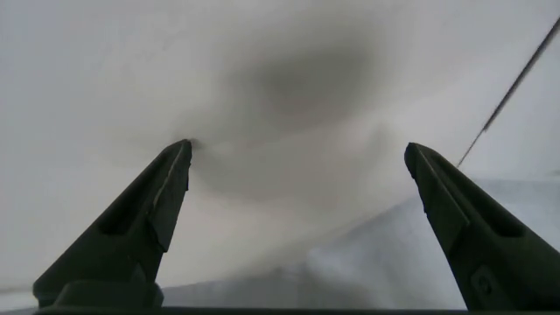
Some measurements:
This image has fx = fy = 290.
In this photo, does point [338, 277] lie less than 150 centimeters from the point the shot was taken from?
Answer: Yes
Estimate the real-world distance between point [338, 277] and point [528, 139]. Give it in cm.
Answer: Looks like 44.9 centimeters.
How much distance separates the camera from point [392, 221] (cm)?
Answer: Somewhere near 62.2 centimeters.
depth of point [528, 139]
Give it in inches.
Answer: Close to 12.8 inches.
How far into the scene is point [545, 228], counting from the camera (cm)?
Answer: About 51.6 centimeters from the camera.
